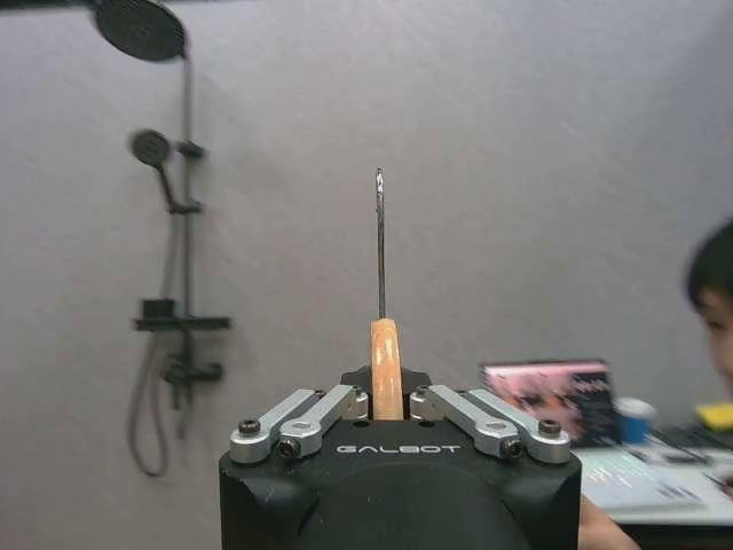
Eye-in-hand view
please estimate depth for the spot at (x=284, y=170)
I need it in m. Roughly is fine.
Roughly 1.46 metres.
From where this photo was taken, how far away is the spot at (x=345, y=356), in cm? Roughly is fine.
Roughly 143 centimetres.
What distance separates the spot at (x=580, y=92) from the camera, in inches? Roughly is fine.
Roughly 55 inches.
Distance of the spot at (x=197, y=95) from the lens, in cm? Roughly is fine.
Roughly 149 centimetres.
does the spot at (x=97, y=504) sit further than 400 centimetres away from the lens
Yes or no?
No.
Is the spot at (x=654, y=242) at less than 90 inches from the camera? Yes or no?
Yes.
